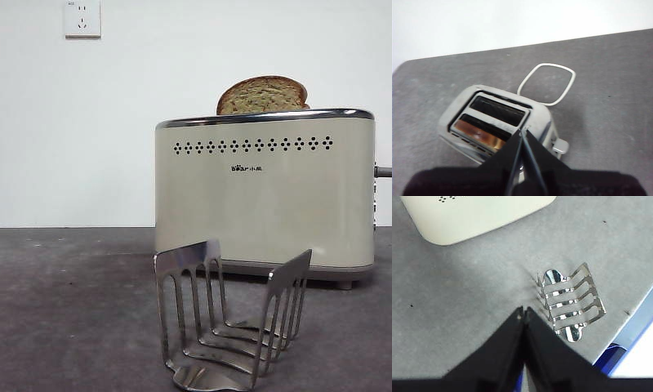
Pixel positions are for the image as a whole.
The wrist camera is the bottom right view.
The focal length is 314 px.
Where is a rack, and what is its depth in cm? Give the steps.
Pixel: (570, 302)
Edges: (559, 272), (582, 328)
Size in pixels = √((582 - 559)² + (328 - 272)²) = 61 px
Physical size ≈ 9.4 cm
Distance from the camera = focal length · physical size / size in pixels = 314 · 9.4 / 61 = 48.4 cm
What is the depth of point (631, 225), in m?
0.555
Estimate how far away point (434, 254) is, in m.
0.513
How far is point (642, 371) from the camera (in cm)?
46.3
